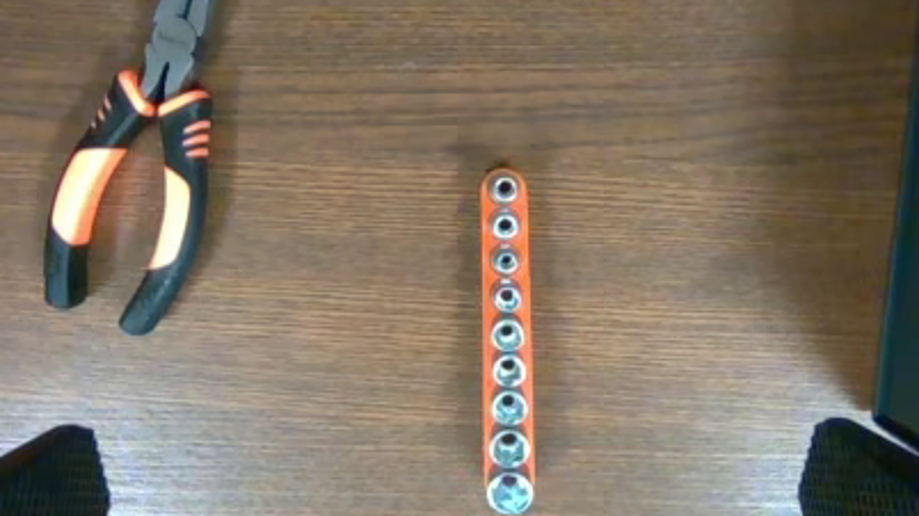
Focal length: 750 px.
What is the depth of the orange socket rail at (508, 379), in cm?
26.3
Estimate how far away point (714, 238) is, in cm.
27.2
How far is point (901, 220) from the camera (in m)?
0.267
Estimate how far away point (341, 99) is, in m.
0.275
